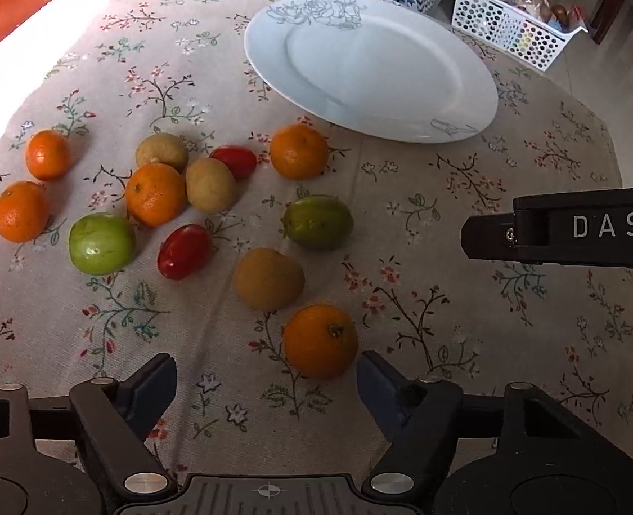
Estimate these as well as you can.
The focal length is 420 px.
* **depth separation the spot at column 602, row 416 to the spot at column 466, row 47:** 0.143 metres
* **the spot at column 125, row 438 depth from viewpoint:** 0.071 metres
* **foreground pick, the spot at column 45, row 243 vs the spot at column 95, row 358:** the spot at column 95, row 358
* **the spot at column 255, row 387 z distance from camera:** 0.172 metres
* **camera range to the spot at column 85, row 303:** 0.177 metres
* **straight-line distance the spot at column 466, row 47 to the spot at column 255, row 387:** 0.339 metres
